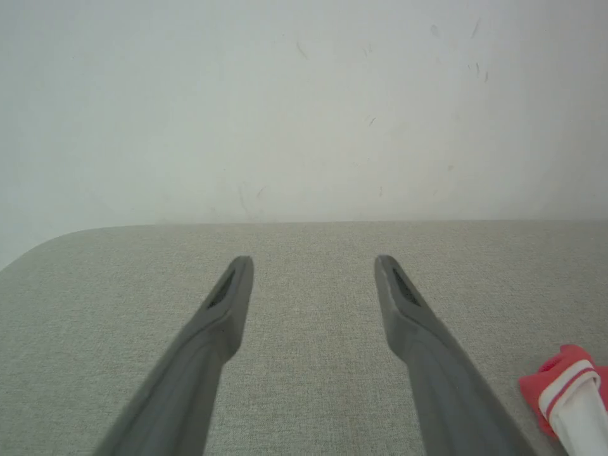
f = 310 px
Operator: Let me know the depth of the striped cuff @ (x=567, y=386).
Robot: 6.8 inches
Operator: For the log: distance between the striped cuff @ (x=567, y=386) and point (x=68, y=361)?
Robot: 14.1 inches
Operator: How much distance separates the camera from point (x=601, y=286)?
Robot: 11.5 inches
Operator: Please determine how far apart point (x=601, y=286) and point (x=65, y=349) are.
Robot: 19.9 inches
